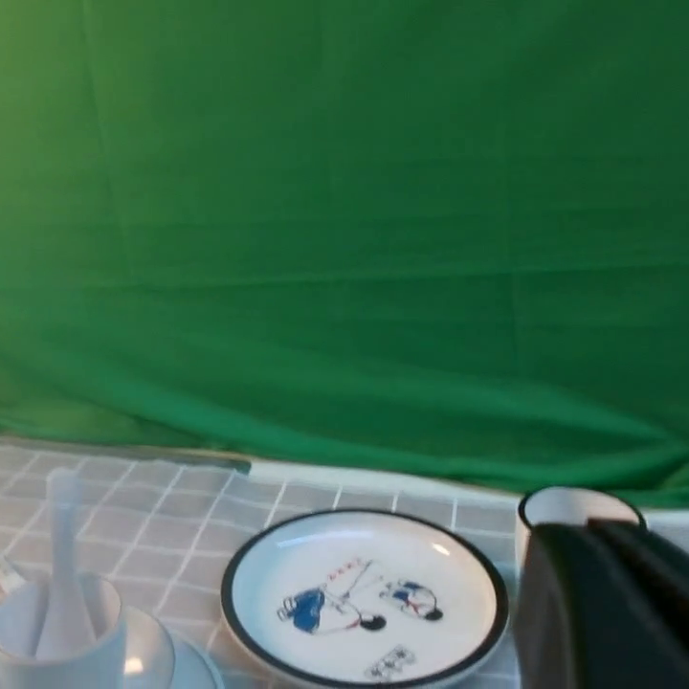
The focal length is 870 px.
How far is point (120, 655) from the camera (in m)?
0.471
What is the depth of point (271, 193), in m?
0.706
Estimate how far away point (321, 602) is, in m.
0.601
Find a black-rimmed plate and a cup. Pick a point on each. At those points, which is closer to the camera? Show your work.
Black-rimmed plate: at (363, 596), depth ≈ 60.4 cm
Cup: at (6, 633), depth ≈ 47.6 cm
Compare the depths: 47.6 < 60.4
Answer: cup
